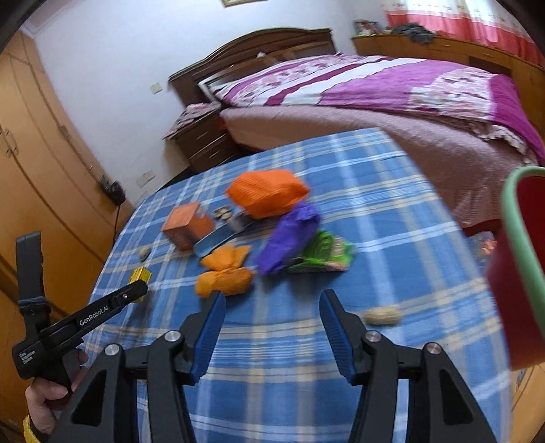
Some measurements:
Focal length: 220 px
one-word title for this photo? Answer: Bedroom
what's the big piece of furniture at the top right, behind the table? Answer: It's a bed with a dark wooden headboard.
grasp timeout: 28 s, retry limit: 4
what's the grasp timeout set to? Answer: The grasp timeout is 28 s.
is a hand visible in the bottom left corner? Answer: Yes, part of a hand is visible there.
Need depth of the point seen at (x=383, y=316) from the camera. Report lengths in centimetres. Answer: 13.2 cm
